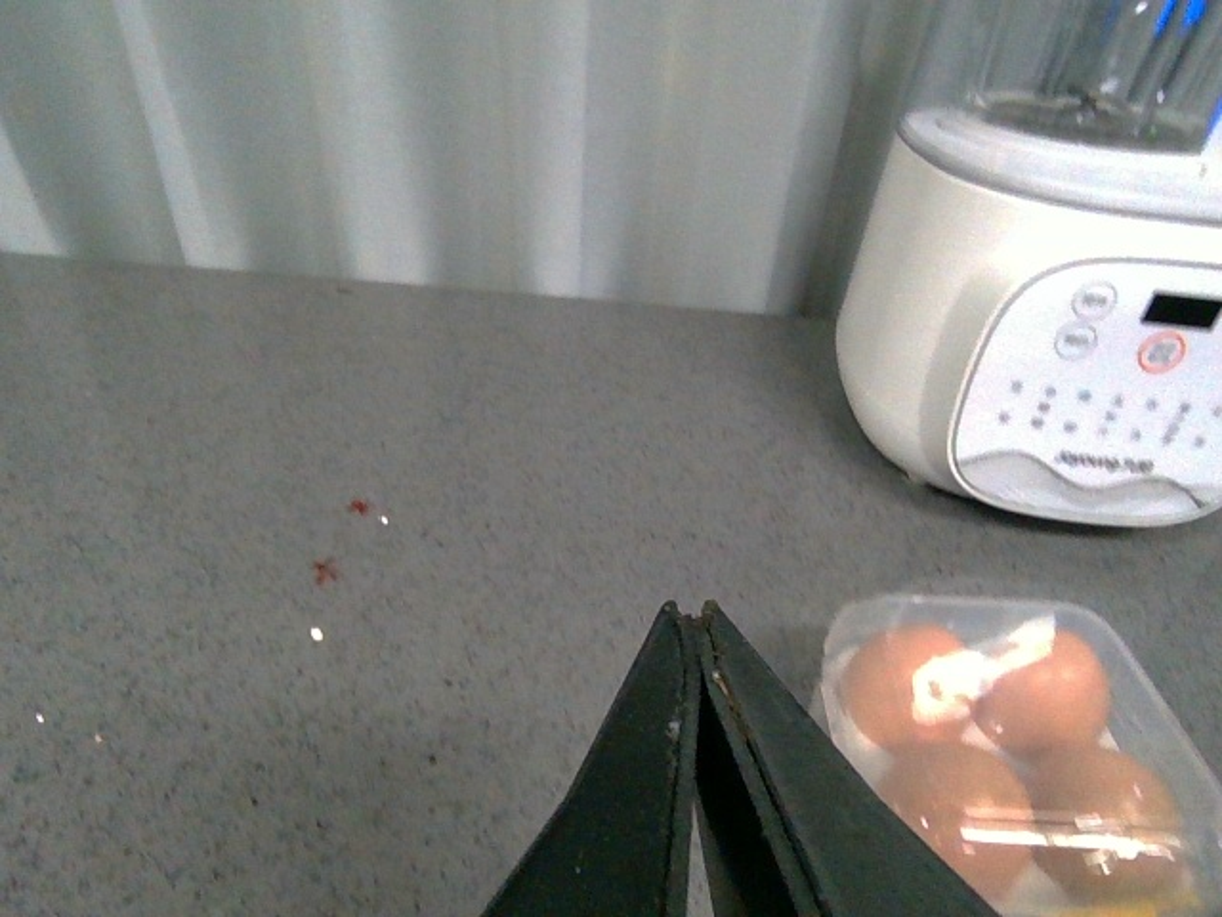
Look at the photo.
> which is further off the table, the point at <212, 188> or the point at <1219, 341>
The point at <1219, 341>.
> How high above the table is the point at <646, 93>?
16.1 cm.
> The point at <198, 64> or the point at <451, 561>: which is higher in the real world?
The point at <198, 64>.
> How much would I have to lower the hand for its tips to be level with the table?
15.7 cm.
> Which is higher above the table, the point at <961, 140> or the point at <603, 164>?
The point at <961, 140>.
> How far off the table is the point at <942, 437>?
4.9 cm.
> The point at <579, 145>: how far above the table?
12.3 cm.
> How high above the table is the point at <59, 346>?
0.0 cm.
